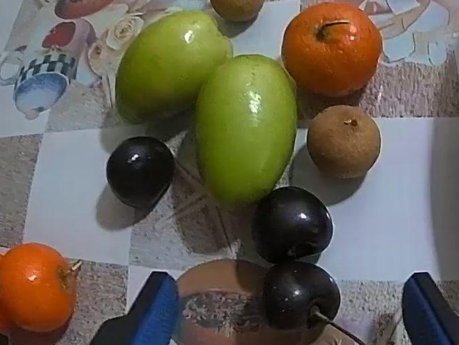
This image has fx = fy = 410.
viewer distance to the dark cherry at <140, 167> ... 0.15m
